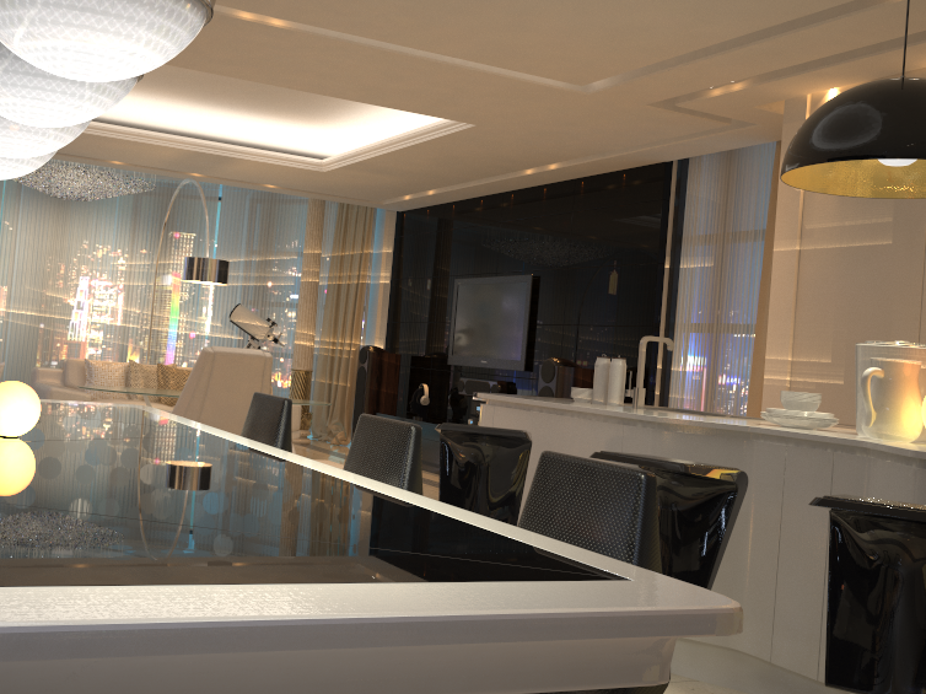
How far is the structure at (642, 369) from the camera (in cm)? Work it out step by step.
Endpoints: (646, 335), (641, 407)
True span: about 30.6 cm
Apparent span = sqrt((646 - 641)^2 + (407 - 335)^2) = 72 px
Focal length: about 1090 px
Depth = focal length * true span / apparent span = 1090 * 30.6 / 72 = 463.2 cm
